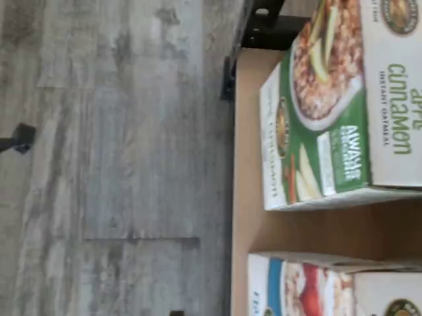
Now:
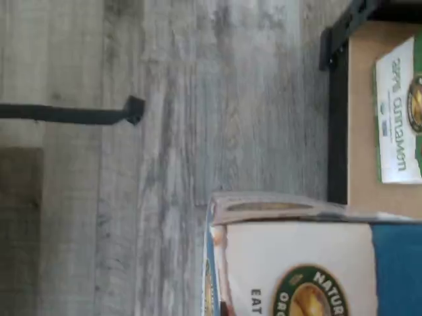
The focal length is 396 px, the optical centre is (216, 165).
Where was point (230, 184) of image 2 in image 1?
[124, 216]
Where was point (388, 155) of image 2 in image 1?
[267, 181]
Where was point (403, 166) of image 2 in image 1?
[275, 192]
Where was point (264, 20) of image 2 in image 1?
[167, 50]
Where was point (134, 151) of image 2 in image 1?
[20, 180]
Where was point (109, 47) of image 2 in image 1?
[3, 74]
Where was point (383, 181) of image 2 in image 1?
[264, 208]
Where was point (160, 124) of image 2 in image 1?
[51, 152]
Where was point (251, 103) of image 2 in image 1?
[150, 132]
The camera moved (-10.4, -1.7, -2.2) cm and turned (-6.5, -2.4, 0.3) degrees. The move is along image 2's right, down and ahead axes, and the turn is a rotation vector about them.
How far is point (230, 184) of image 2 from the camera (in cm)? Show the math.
Same point in image 1: (124, 216)
Lens distortion: small
With the camera's turn undone = (124, 216) rotated by (6.5, 2.4, -0.3) degrees = (142, 171)
Disparity in x = 142 - 230 = -88 px
Pixels from centre = 142 - 216 = -74 px
Depth = (focal length * move right - pixels from centre * move ahead) / disparity = (396 * (-10.4) - (-74) * (-2.2)) / (-88) = (-4118.4 - 162.8) / (-88) = -4281.2 / (-88) = 48.6 cm
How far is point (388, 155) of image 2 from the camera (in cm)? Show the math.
Same point in image 1: (267, 181)
Lens distortion: small
With the camera's turn undone = (267, 181) rotated by (6.5, 2.4, -0.3) degrees = (284, 136)
Disparity in x = 284 - 388 = -104 px
Pixels from centre = 284 - 216 = 68 px
Depth = (focal length * move right - pixels from centre * move ahead) / disparity = (396 * (-10.4) - 68 * (-2.2)) / (-104) = (-4118.4 - (-149.6)) / (-104) = -3968.8 / (-104) = 38.2 cm
